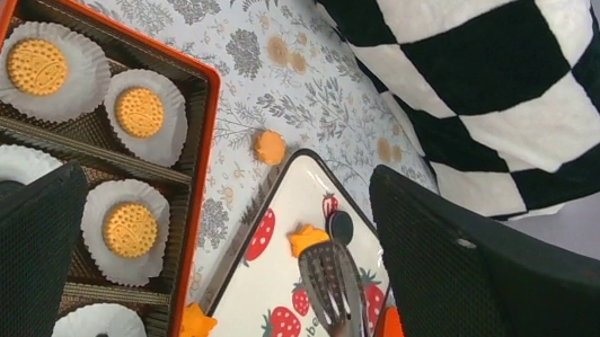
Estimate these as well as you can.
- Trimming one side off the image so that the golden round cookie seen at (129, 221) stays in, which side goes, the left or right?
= right
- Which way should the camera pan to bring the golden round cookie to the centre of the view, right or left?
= left
